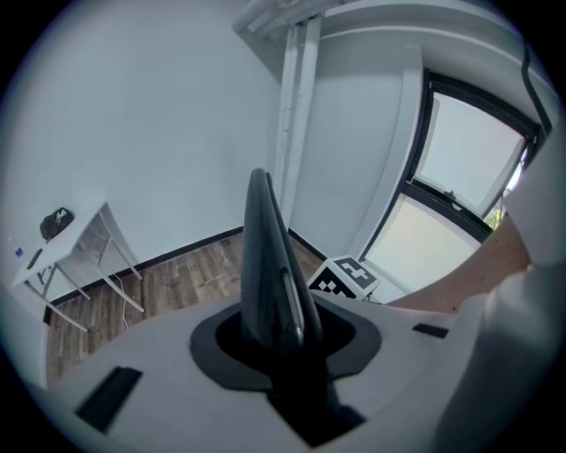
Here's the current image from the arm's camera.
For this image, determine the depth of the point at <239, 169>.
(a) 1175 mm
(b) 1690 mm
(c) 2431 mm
a
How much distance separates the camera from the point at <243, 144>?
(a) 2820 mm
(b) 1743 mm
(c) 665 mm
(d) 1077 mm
d
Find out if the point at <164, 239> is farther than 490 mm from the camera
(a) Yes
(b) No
a
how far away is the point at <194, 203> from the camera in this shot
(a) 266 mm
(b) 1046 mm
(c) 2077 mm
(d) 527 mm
b
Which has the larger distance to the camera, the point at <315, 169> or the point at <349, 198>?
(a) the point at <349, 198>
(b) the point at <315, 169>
b
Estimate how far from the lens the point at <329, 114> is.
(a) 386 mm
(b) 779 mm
b
